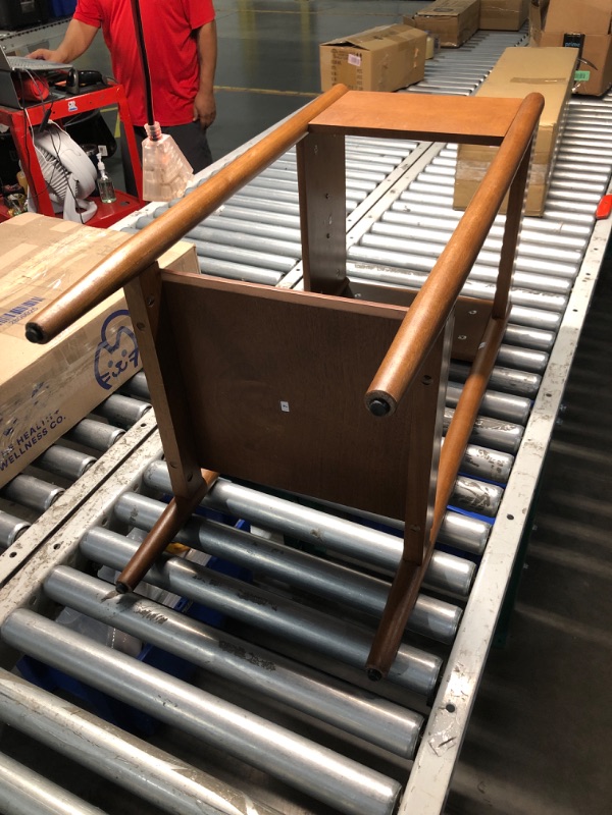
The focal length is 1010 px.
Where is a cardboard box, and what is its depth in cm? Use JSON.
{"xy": [551, 124], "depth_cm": 219.7}
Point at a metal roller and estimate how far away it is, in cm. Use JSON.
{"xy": [241, 661], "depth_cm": 145.4}
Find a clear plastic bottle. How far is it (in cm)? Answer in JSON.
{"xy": [105, 183], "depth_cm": 313.1}
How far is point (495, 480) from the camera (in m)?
1.68
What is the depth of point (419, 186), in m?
2.50
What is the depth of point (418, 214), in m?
2.36
